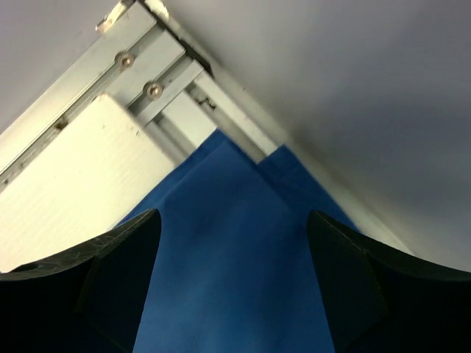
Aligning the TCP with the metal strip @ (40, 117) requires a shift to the left.
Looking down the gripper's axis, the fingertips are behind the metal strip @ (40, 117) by 7.6 cm.
